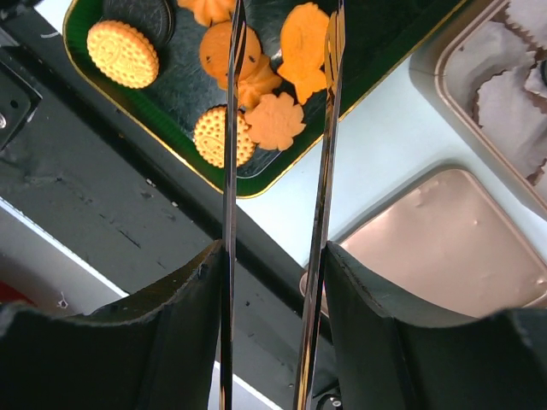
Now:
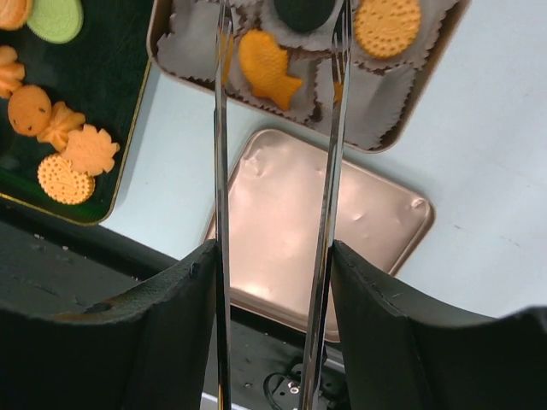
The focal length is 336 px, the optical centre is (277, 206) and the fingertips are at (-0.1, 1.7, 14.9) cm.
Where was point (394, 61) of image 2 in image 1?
out of view
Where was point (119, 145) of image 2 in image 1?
[305, 127]
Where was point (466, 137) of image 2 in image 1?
out of view
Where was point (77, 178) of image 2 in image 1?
[239, 143]
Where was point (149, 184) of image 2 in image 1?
[305, 174]
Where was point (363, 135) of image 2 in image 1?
out of view
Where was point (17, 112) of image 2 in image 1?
[216, 49]
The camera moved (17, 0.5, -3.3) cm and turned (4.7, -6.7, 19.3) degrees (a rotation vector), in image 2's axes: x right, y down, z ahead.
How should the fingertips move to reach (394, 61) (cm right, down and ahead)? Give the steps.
Same point in image 1: out of view, so can't triangulate
Depth ≈ 25.1 cm
Right of the camera ≈ 8.9 cm
Down from the camera ≈ -11.0 cm
Offset = (right, down, depth) - fingertips = (8.9, -11.0, 25.1) - (-0.1, 1.7, 14.9) = (9.0, -12.7, 10.2) cm
If I closed now, would that point be between the fingertips? no
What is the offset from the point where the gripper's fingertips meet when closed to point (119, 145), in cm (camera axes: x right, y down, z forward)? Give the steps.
Same point in image 1: (305, 127)
Lens distortion: small
With the camera's turn undone = (305, 127) rotated by (-4.7, 6.7, -19.3) degrees = (320, 143)
Disparity in x = 320 - 119 = 201 px
Pixels from centre = 320 - 277 = 43 px
Depth = (focal length · move right - pixels from centre · move ahead) / disparity = (336 · 17 - 43 · (-3.3)) / 201 = (5712 - (-141.9)) / 201 = 5853.9 / 201 = 29.1 cm
Right of the camera ≈ -13.8 cm
Down from the camera ≈ -5.4 cm
Offset = (right, down, depth) - fingertips = (-13.8, -5.4, 29.1) - (-0.1, 1.7, 14.9) = (-13.7, -7.1, 14.2) cm
If I closed now, would that point be between the fingertips? no
